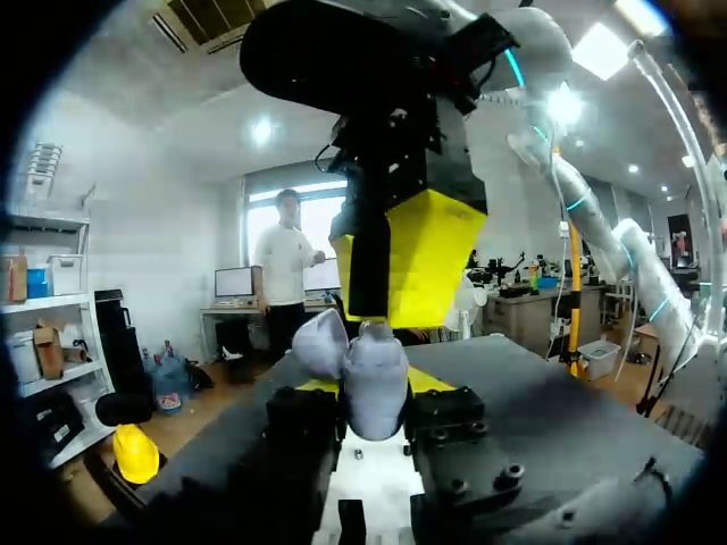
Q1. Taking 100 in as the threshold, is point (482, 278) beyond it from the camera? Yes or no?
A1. No.

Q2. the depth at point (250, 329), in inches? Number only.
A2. 107.9

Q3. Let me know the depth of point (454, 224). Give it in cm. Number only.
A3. 6.1

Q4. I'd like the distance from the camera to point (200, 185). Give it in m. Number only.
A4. 2.260

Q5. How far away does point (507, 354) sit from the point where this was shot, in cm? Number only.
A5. 51.7

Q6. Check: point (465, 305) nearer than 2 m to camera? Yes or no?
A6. Yes.

